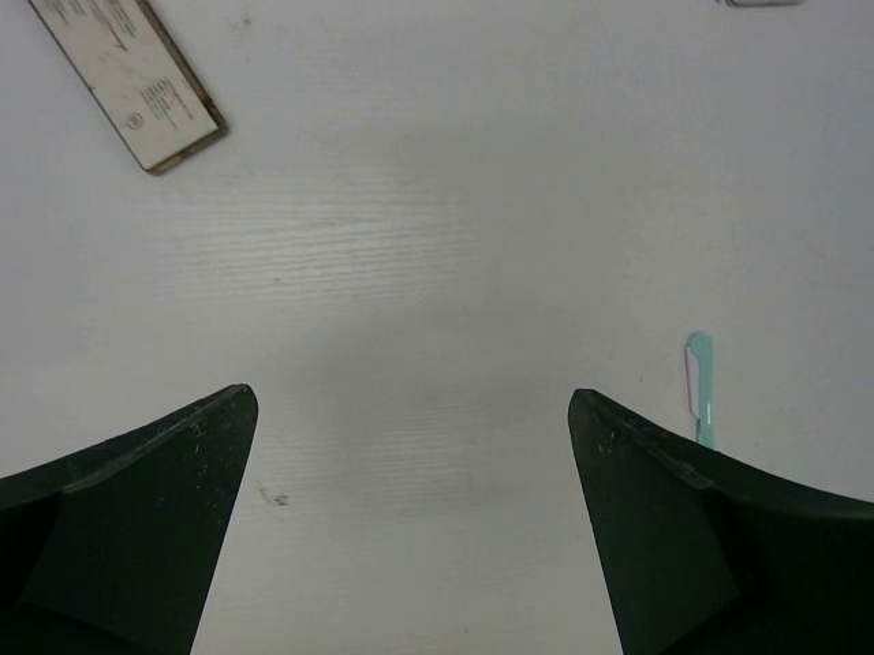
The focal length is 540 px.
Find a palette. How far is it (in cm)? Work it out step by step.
Pixel: (130, 81)
Edge pixels: (90, 91), (170, 38)
Size in pixels = sqrt((170 - 90)^2 + (91 - 38)^2) = 96 px
Actual size ≈ 5.0 cm
Distance = focal length * actual size / size in pixels = 540 * 5.0 / 96 = 28.1 cm
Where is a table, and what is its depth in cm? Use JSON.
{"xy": [451, 204], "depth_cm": 31.2}
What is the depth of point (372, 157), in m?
0.305
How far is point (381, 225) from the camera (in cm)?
30.9
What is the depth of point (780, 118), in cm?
33.0
